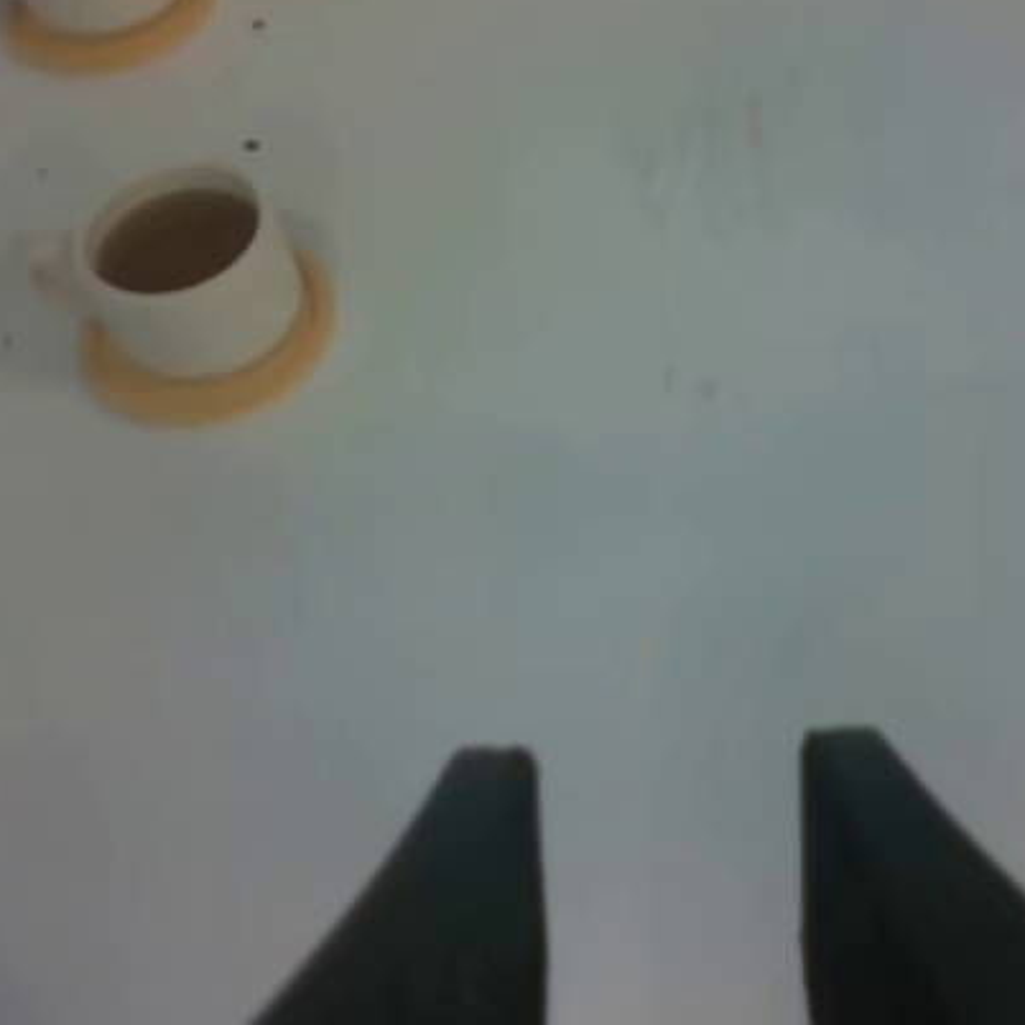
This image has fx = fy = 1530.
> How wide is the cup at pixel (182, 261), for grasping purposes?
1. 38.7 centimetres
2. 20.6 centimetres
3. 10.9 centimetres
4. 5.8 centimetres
4. 5.8 centimetres
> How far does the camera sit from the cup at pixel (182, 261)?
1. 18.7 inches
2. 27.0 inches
1. 18.7 inches
